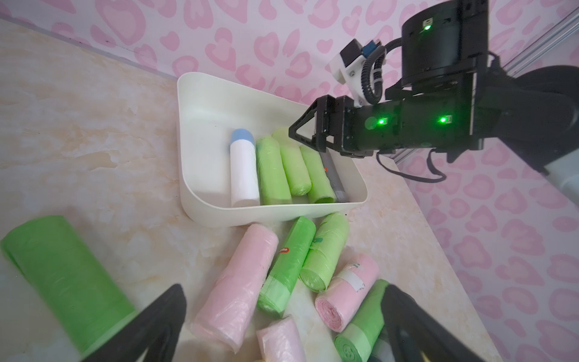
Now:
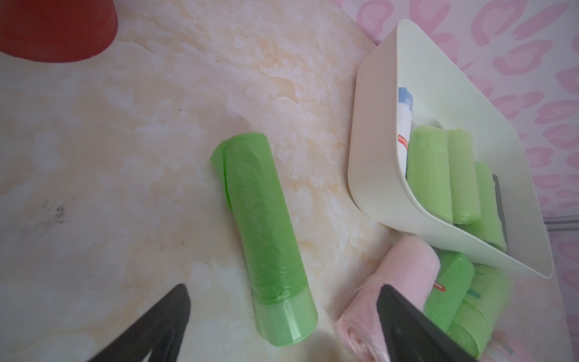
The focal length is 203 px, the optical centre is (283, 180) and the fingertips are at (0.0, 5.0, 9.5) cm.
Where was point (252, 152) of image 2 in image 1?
[34, 237]
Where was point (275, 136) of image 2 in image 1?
[93, 205]
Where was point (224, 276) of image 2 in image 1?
[50, 353]
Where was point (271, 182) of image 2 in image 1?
[71, 250]
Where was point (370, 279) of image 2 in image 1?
[220, 276]
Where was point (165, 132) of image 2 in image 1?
out of view
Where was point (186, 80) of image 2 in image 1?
out of view
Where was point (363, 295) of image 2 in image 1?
[211, 293]
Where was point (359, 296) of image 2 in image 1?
[209, 296]
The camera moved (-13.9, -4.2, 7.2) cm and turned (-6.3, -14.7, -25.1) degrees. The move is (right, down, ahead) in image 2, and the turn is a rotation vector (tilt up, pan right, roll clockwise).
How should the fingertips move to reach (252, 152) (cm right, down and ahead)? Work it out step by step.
Match in image 1: (34, 237)
Lens distortion: small
Corrected for the turn = (34, 237) rotated by (6.3, 14.7, 25.1) degrees = (137, 128)
Shift in x = 137 − 252 = -115 px
Pixels from centre = 137 − 283 = -146 px
Depth = (focal length × move right − pixels from centre × move ahead) / shift = (203 × (-13.9) − (-146) × 7.2) / (-115) = (-2821.7 − (-1051.2)) / (-115) = -1770.5 / (-115) = 15.4 cm
Right of the camera = (x − centre x) × depth / focal length = (252 − 283) × 15.4 / 203 = -2.4 cm
Down from the camera = (y − centre y) × depth / focal length = (152 − 180) × 15.4 / 203 = -2.1 cm
Offset = (right, down, depth) − fingertips = (-2.4, -2.1, 15.4) − (0.0, 5.0, 9.5) = (-2.4, -7.1, 5.9) cm
Between the fingers? no
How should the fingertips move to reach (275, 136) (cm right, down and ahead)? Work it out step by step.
Match in image 1: (93, 205)
Lens distortion: small
Corrected for the turn = (93, 205) rotated by (6.3, 14.7, 25.1) degrees = (181, 121)
Shift in x = 181 − 275 = -94 px
Pixels from centre = 181 − 283 = -102 px
Depth = (focal length × move right − pixels from centre × move ahead) / shift = (203 × (-13.9) − (-102) × 7.2) / (-94) = (-2821.7 − (-734.4)) / (-94) = -2087.3 / (-94) = 22.2 cm
Right of the camera ≈ -0.9 cm
Down from the camera ≈ -4.4 cm
Offset = (right, down, depth) − fingertips = (-0.9, -4.4, 22.2) − (0.0, 5.0, 9.5) = (-0.9, -9.4, 12.7) cm
Between the fingers? no
